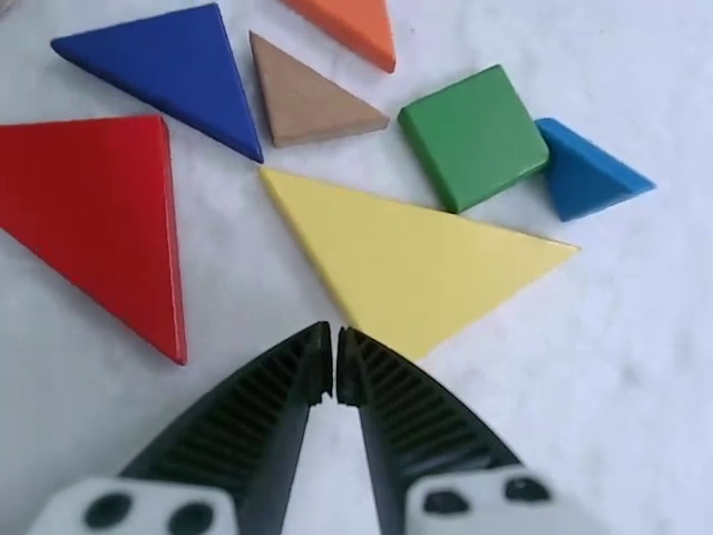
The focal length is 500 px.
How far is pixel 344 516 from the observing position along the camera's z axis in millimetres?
143

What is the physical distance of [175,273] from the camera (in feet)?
0.468

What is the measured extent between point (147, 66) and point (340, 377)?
0.107m

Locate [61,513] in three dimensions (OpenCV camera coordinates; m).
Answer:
(-0.042, 0.034, 0.070)

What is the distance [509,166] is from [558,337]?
0.192ft

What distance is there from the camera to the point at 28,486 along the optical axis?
5.27 inches

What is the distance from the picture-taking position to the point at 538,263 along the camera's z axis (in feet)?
0.530

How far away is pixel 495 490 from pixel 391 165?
0.110 metres

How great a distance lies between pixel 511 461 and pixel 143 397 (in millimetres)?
103

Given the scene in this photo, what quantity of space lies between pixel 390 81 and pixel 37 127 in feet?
0.340

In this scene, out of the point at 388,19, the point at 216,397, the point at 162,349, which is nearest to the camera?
the point at 216,397

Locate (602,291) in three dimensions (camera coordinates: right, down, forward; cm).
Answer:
(8.0, 0.8, 17.1)

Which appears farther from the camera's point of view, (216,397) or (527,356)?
(527,356)

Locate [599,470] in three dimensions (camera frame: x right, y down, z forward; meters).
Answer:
(0.075, 0.066, 0.163)

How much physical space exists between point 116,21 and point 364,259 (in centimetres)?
10.5

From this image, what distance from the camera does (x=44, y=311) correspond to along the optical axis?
140 mm

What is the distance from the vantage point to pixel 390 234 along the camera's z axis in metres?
0.156

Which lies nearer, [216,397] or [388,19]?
[216,397]

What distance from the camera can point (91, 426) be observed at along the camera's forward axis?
13.7cm

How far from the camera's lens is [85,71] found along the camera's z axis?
0.494 feet

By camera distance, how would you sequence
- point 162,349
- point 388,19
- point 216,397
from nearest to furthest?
point 216,397
point 162,349
point 388,19

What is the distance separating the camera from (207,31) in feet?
0.497

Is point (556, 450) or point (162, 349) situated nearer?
point (162, 349)
